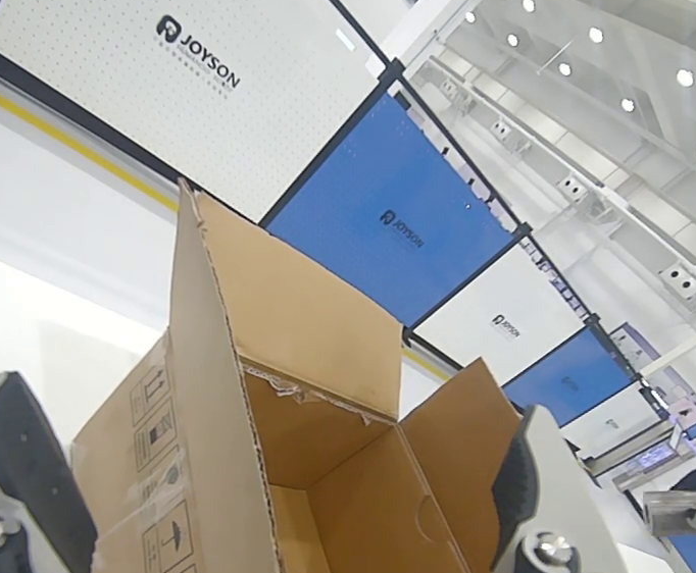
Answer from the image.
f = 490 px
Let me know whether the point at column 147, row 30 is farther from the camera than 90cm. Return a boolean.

true

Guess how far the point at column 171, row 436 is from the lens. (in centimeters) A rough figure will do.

Approximately 27cm.

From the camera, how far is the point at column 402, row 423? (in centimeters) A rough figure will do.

Its depth is about 54cm.

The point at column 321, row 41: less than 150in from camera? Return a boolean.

true

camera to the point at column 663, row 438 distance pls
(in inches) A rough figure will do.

200in, roughly.

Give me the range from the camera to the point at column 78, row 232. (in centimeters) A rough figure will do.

170cm.

